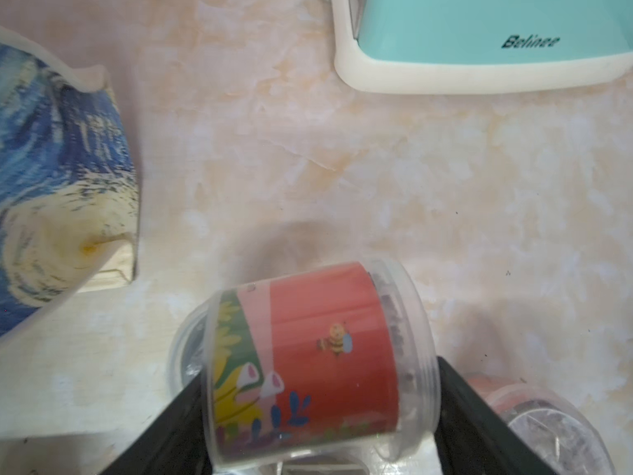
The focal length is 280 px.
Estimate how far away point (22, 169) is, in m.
0.16
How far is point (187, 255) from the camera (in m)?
0.22
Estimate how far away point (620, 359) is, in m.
0.23
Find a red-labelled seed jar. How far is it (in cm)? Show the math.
Location: (318, 357)
Edge pixels: (206, 396), (434, 348)
Size in the image = √((434 − 206)² + (396 − 348)²) = 233 px
Physical size ≈ 6.4 cm
Distance = focal length × physical size ÷ size in the image = 280 × 6.4 ÷ 233 = 7.7 cm
